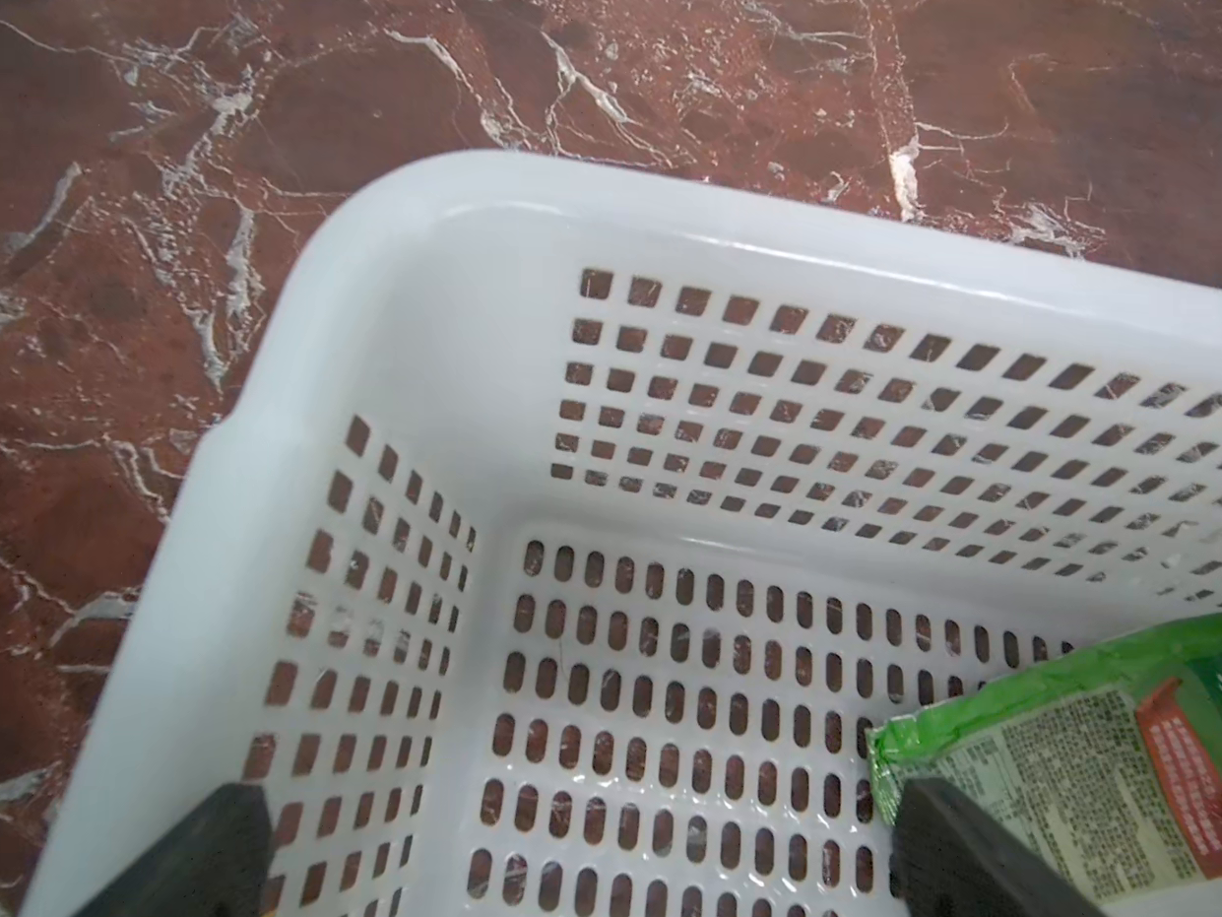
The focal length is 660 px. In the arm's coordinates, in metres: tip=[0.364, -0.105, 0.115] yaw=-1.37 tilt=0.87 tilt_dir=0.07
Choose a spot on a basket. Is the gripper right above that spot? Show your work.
Basket: pixel (664, 474)
Going straight down, the gripper lands at: (530, 770)
Offset right in the image ≈ 0.034 m
Offset up in the image ≈ 0.071 m
Image right, in the arm's axes = (cos(yaw), sin(yaw)) = (cos(-1.37), sin(-1.37)) = (0.199, -0.980)
Image up, in the arm's axes = (-sin(yaw), cos(yaw)) = (0.980, 0.199)
Move = offset right × image right + offset up × image up = 0.034 × (0.199, -0.980) + 0.071 × (0.980, 0.199) = (0.076, -0.019) m
Goal = tip + move = (0.364, -0.105) + (0.076, -0.019) = (0.440, -0.124) m
Length of the move = √(0.076² + (-0.019)²) = 0.078 m
Lined up (within 0.02 m)? 0.078 ≥ 0.02, so no
